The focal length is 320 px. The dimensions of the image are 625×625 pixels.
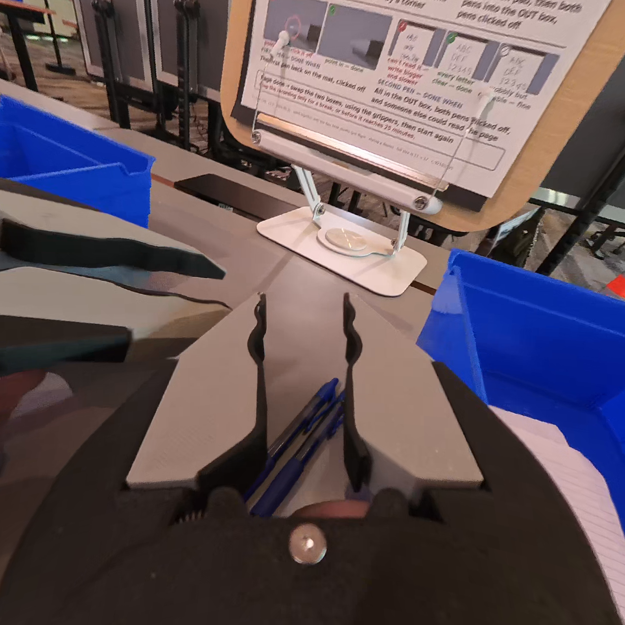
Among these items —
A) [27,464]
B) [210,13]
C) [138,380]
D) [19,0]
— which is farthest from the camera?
[19,0]

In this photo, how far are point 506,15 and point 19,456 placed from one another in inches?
17.09

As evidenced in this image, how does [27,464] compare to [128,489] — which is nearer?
[128,489]

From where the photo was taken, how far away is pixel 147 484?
0.060 m

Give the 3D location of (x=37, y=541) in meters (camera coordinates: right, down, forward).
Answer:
(-0.046, 0.039, 0.051)

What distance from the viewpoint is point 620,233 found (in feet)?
12.747

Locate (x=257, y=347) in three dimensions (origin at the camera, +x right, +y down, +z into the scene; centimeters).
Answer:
(-1.8, 1.1, 10.2)

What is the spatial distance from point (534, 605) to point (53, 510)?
0.258ft

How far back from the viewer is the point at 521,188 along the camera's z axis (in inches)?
10.79

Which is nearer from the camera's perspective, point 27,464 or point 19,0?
point 27,464

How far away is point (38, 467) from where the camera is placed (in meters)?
0.166

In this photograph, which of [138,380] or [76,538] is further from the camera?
[138,380]

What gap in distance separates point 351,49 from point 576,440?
0.396m

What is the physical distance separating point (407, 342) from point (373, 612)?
0.071 meters

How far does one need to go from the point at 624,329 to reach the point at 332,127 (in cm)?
31.7

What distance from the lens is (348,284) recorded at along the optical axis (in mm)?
393

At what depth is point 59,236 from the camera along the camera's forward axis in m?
0.123

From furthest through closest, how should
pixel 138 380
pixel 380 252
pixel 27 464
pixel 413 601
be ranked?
pixel 380 252 → pixel 138 380 → pixel 27 464 → pixel 413 601

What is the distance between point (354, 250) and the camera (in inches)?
17.74

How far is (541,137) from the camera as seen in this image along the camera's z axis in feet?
0.848

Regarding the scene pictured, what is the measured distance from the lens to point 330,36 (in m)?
0.303

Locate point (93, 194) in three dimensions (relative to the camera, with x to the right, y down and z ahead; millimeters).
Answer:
(-173, -92, 250)

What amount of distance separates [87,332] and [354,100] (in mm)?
316
